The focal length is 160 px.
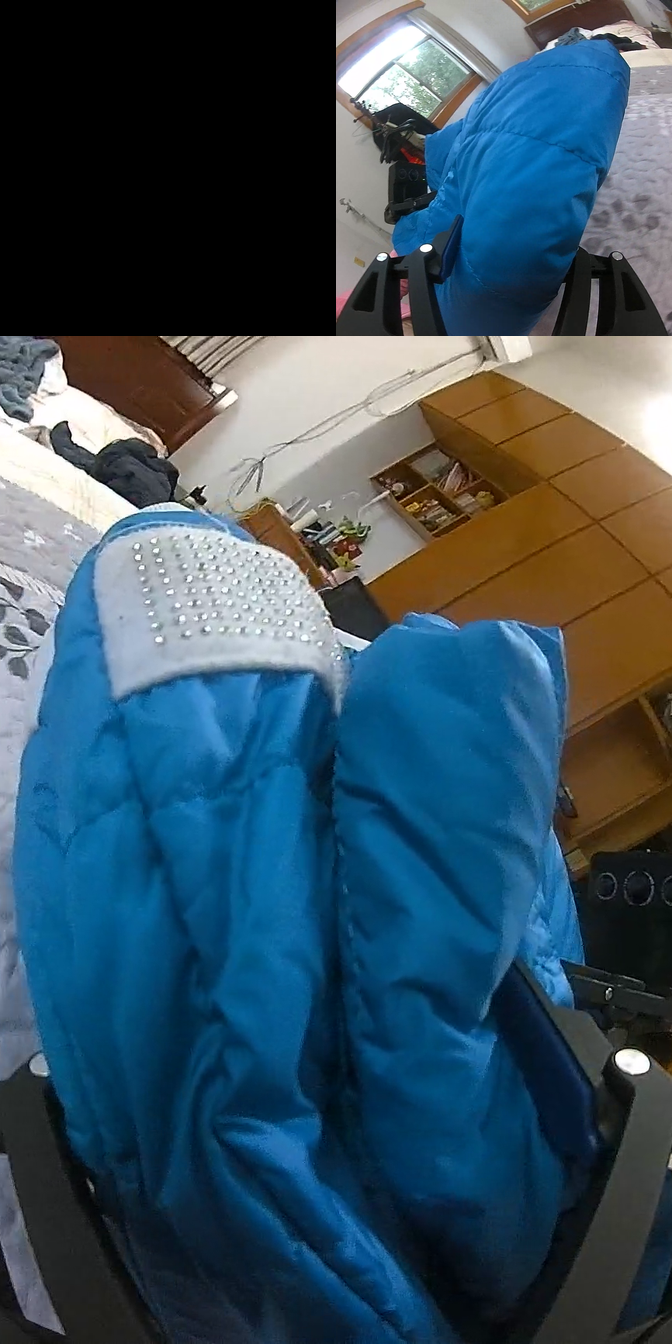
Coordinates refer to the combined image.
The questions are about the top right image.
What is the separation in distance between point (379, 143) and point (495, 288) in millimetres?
1574

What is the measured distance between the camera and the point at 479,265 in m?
0.07

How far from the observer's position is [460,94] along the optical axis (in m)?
1.80

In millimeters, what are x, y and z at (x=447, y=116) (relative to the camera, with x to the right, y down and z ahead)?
(-651, -608, 1693)

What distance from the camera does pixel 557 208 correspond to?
63 mm

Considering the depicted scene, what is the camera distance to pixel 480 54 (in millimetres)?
1768

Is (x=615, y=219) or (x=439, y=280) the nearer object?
(x=439, y=280)

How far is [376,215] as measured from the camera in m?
1.11

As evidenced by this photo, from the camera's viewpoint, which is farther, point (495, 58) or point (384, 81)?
point (495, 58)

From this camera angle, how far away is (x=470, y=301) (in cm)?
7.0

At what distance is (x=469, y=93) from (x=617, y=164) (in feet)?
6.61

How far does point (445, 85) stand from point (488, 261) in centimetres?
216.3

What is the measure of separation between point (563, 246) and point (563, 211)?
0.69 inches

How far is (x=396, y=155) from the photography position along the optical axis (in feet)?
3.84

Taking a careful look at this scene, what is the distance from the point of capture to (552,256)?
62 mm

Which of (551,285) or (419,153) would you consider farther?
(419,153)

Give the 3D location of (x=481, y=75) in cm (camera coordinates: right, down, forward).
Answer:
(-28.4, -125.8, 188.0)
